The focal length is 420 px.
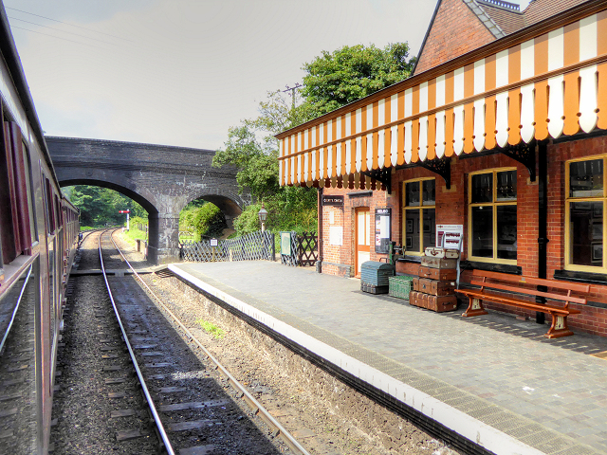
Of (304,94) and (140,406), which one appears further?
(304,94)

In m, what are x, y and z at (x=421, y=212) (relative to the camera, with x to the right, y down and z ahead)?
(2.75, -0.34, 9.68)

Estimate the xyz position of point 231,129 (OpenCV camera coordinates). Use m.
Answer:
(-4.09, -5.61, 23.80)

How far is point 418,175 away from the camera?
31.3 feet

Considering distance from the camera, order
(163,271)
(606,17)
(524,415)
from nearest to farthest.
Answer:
1. (524,415)
2. (606,17)
3. (163,271)

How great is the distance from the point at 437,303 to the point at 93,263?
70.8 ft

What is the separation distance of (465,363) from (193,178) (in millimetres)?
21283

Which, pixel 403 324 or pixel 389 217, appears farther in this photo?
pixel 389 217

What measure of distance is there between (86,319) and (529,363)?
9871 mm

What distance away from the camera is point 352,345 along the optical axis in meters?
5.64

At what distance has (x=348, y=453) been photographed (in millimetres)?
4469

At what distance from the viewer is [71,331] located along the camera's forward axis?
30.6ft

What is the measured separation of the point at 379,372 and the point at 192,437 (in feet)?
7.67

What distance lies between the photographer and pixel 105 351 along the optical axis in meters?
8.06

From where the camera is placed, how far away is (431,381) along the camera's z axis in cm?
438

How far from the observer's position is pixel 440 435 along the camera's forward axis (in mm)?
3781

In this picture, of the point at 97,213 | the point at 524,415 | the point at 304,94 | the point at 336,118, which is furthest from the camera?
the point at 97,213

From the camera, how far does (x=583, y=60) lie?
4578mm

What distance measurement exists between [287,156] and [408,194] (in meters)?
3.24

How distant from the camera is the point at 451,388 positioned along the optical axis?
422 centimetres

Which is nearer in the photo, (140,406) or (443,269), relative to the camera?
(140,406)

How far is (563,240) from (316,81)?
1758 cm

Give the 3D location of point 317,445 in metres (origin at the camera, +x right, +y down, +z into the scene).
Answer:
(0.15, 2.45, 4.66)
